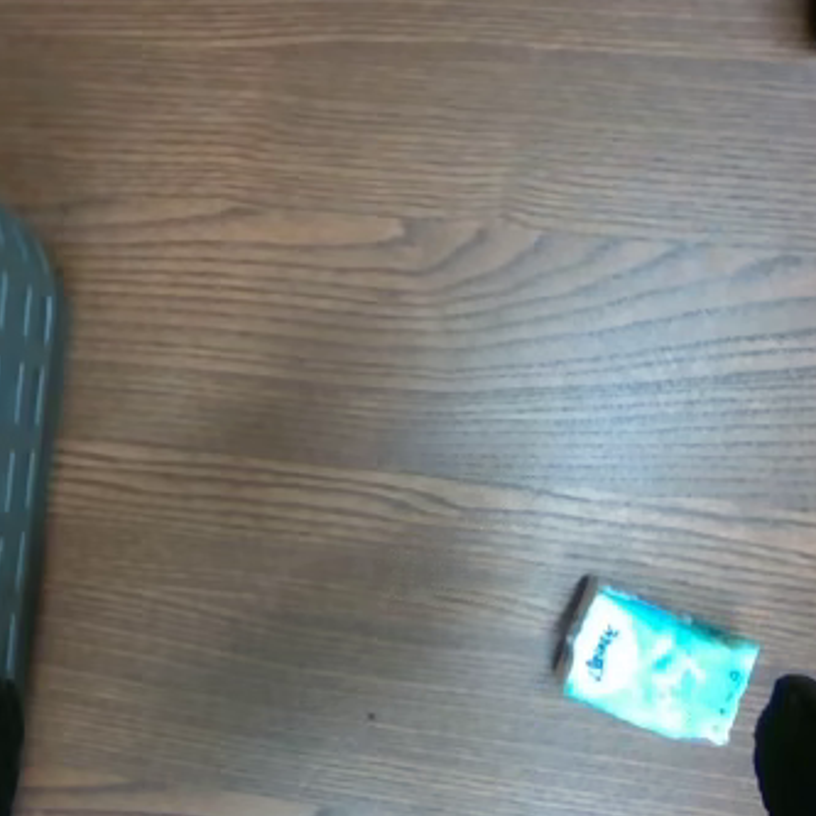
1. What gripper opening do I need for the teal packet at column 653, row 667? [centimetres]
4.9 centimetres
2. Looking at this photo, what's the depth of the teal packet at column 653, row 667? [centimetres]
34.3 centimetres
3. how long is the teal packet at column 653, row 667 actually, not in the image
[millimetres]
76 millimetres
